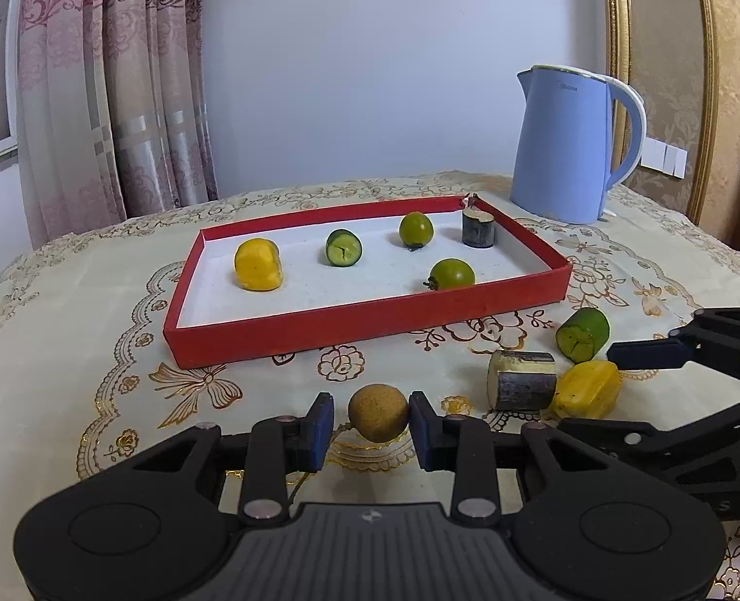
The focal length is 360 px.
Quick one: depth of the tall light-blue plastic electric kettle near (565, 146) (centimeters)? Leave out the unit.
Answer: 43
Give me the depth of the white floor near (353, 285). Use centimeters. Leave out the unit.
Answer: 31
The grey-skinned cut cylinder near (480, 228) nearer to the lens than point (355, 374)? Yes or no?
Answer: no
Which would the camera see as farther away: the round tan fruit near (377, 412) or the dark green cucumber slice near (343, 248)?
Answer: dark green cucumber slice
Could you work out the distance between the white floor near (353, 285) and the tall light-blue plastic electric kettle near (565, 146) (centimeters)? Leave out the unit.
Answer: 37
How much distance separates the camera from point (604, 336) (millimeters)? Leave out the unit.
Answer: 219
